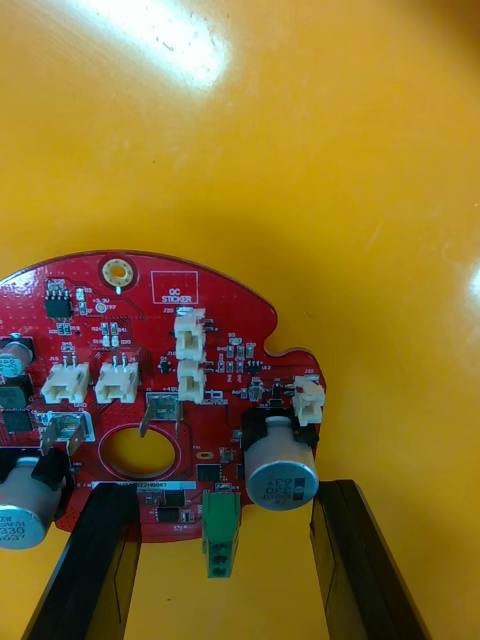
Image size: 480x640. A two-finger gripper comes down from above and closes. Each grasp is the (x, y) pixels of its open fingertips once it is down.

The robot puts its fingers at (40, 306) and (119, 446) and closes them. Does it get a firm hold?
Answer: Yes

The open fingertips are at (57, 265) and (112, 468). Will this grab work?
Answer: Yes

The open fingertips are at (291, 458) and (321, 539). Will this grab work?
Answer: No

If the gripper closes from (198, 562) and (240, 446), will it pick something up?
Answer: No

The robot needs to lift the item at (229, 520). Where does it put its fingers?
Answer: [[160, 515], [271, 526]]

